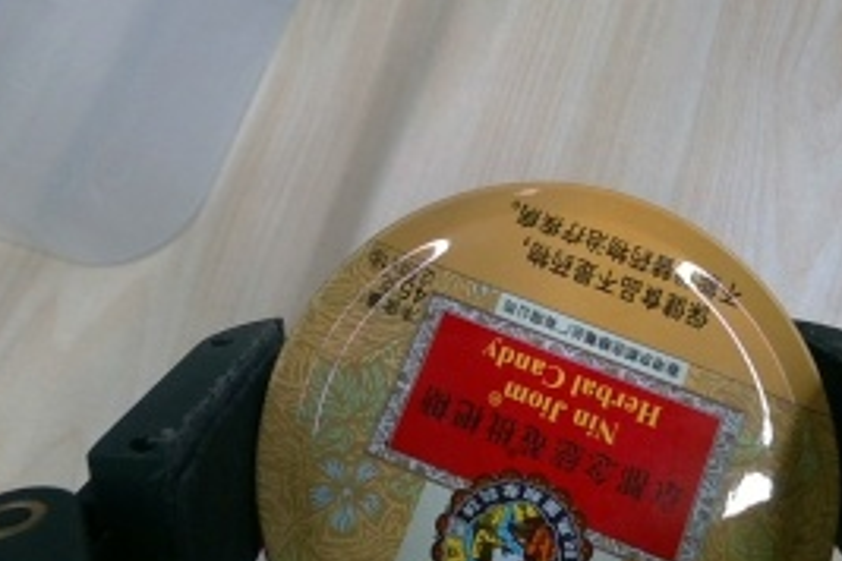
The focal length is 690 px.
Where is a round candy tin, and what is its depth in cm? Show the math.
Location: (550, 483)
Edges: (260, 439), (830, 439)
Span in pixels = 830 − 260 = 570 px
Physical span ≈ 6.6 cm
Distance = focal length × physical span / span in pixels = 690 × 6.6 / 570 = 8.0 cm
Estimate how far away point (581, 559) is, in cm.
7.6
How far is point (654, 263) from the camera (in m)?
0.080
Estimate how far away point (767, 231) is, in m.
0.187
